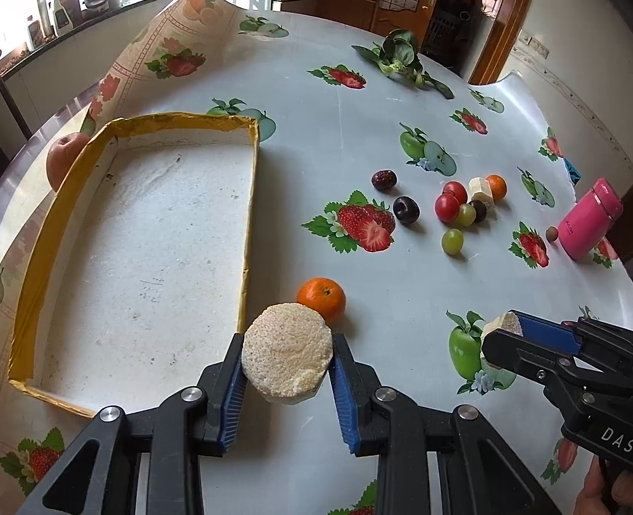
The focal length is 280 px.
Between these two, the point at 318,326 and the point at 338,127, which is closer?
the point at 318,326

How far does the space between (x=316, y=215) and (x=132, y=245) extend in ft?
0.576

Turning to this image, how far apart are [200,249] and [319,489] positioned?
0.212 m

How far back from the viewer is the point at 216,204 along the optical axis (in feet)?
0.819

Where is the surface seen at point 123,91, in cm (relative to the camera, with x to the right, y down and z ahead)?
(-26.9, -24.7, 27.8)

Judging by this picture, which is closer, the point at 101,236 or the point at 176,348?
the point at 176,348

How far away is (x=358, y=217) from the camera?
10.76 inches

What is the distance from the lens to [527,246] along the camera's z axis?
0.299 meters

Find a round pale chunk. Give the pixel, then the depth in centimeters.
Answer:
(286, 355), 9.8 centimeters

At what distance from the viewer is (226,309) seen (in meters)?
0.201

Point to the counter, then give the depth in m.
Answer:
[393,85], 0.403 m

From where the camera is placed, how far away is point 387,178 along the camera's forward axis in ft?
0.946

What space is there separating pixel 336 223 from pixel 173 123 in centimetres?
21.5

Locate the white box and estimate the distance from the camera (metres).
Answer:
[165, 251], 0.216 metres

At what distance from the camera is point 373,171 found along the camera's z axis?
31.1cm

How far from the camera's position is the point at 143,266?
0.675 ft

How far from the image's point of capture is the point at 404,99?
0.391 m

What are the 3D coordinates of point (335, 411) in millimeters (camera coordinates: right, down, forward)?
(15, 108, 176)

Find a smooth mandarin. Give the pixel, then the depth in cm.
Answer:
[321, 299], 19.2 cm

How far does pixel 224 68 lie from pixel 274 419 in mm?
441

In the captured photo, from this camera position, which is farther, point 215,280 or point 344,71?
point 344,71
